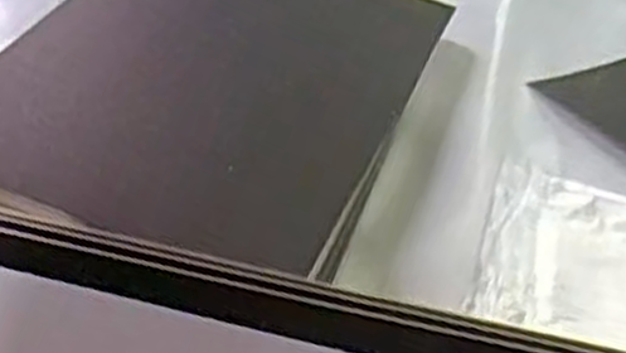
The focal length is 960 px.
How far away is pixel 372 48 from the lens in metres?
0.70

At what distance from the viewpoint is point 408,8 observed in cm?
75.1

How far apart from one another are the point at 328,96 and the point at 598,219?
0.609 feet

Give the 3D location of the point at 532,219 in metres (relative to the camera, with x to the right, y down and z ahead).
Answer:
(0.131, 0.027, 0.610)

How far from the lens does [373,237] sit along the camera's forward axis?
0.58 m

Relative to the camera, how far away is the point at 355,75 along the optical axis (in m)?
0.68

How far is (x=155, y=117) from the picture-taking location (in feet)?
1.96

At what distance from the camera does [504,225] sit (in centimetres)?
60.0

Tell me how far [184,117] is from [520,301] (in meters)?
0.23

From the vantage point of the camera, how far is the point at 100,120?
579 millimetres

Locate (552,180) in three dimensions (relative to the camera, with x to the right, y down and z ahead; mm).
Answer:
(150, 3, 641)

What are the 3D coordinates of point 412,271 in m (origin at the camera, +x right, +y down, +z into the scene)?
(0.056, 0.055, 0.570)

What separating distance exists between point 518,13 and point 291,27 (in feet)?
0.89

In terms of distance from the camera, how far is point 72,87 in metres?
0.59

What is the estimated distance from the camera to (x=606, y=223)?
626 millimetres
